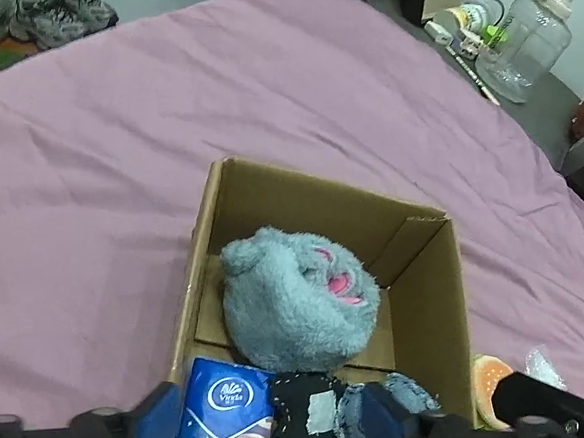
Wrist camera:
In this wrist-camera shot, is the cardboard box at (404,242) to the right or the left of the blue tissue pack? Answer: right
The grey plush toy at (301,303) is fixed in place; which horizontal direction should the cardboard box at (404,242) be shifted to reach it? Answer: left
Measured from the grey plush toy, is the blue tissue pack up or down in the camera frame? Answer: down
Which direction on screen, down or up, brings the cardboard box at (404,242) to the blue tissue pack? Answer: down
Is the grey plush toy too wide for a parallel gripper with a 8 inches stroke? Answer: No.
